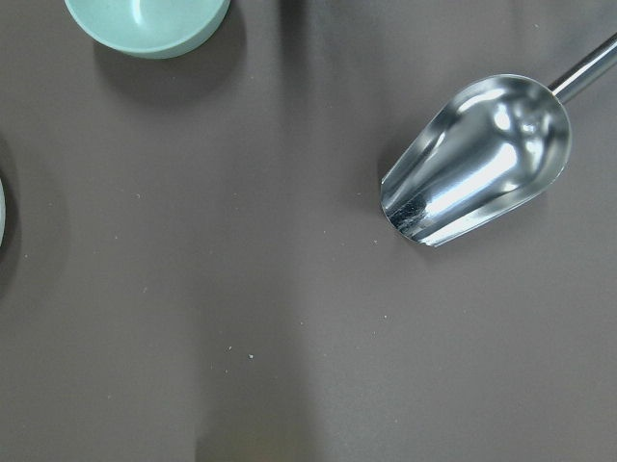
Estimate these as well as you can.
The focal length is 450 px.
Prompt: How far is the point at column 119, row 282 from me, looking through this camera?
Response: 38.8 cm.

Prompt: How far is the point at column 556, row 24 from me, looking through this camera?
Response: 37.3 cm.

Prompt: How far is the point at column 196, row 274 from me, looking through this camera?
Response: 38.5 cm.

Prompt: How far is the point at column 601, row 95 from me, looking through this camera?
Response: 37.0 cm.

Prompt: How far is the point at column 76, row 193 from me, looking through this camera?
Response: 39.1 cm.

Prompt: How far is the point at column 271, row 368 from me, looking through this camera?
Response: 38.0 cm.

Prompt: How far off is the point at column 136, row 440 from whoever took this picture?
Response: Approximately 38.4 cm.

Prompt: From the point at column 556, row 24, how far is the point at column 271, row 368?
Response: Just about 37.7 cm.

